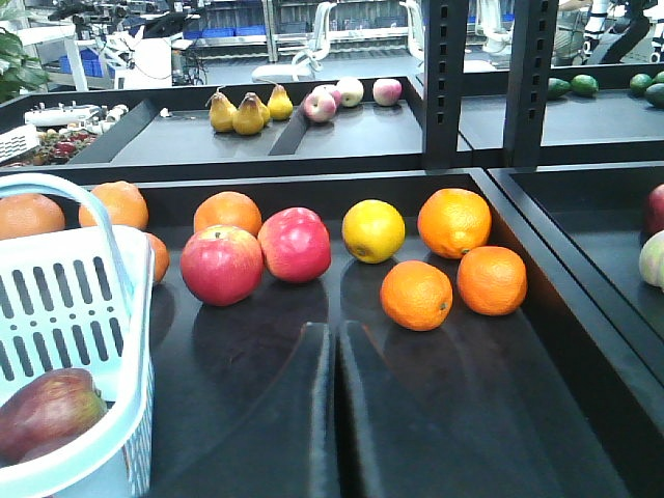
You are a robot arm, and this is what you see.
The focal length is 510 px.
<question>Pick the farther one: the spot at pixel 301,268 or the spot at pixel 228,382.</question>
<answer>The spot at pixel 301,268.</answer>
<question>The spot at pixel 561,302 to the spot at pixel 206,148, how far, in centimetres?</question>
<answer>Approximately 85.7 cm.</answer>
<question>What's the distance from my viewpoint to the spot at pixel 613,88, in centimetres?</question>
<answer>Approximately 144.5 cm.</answer>
